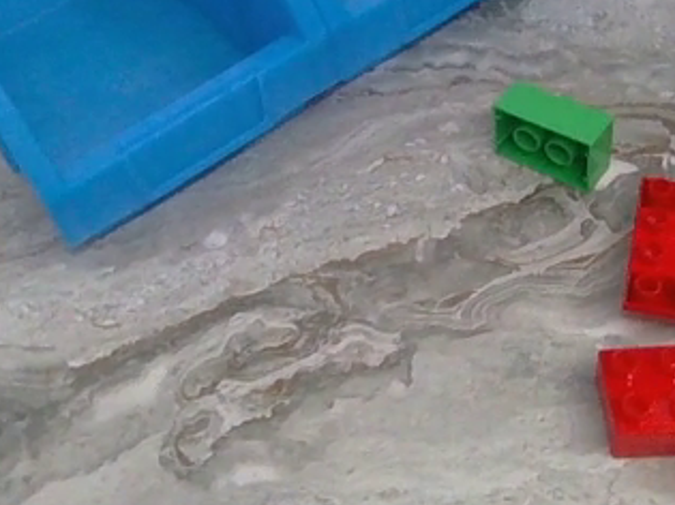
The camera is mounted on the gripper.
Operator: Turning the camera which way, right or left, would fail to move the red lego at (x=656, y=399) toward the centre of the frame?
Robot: Left
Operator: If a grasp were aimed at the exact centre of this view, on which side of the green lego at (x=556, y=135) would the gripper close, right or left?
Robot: Left
